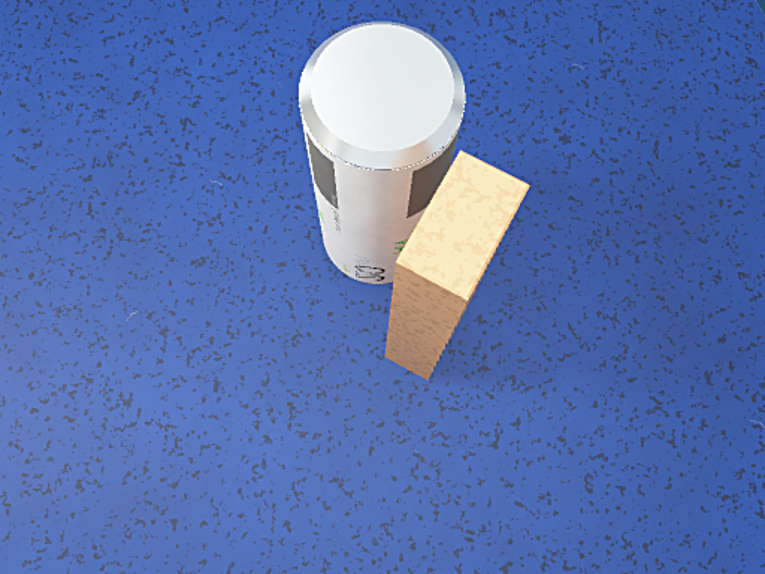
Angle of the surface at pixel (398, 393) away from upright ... 90 degrees
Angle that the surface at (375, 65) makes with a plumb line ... 90 degrees
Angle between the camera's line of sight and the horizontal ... 74 degrees
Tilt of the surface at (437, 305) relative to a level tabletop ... 90 degrees
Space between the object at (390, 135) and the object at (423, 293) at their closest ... 0.008 m
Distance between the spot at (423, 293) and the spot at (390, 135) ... 0.050 m
